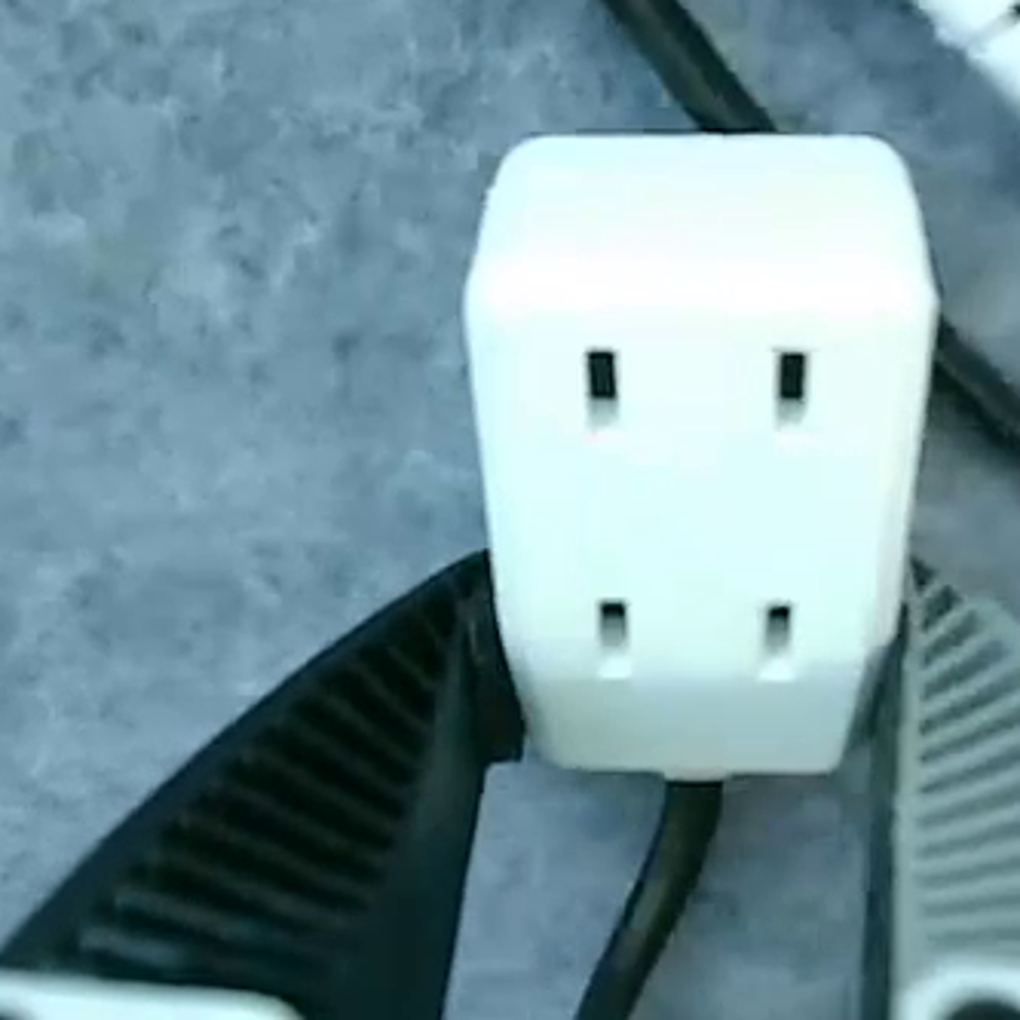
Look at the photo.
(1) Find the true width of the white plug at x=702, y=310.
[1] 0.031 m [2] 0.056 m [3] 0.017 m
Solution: [1]
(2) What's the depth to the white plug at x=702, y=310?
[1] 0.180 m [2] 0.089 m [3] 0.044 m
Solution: [2]
